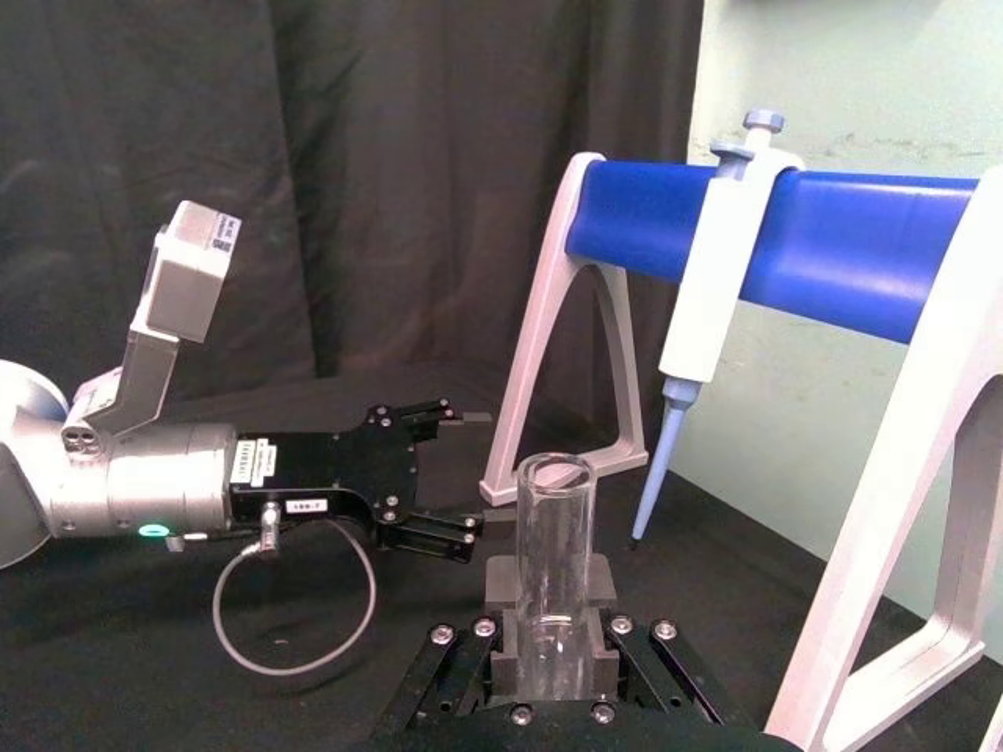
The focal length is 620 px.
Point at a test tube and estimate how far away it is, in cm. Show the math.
Pixel: (555, 481)
Endpoints: (519, 576), (586, 576)
Apparent size = 586 - 519 = 67 px
Real size ≈ 1.5 cm
Depth = focal length * real size / apparent size = 620 * 1.5 / 67 = 13.9 cm
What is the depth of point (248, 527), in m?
0.33
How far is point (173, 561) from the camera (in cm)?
43.7
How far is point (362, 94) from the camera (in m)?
0.68
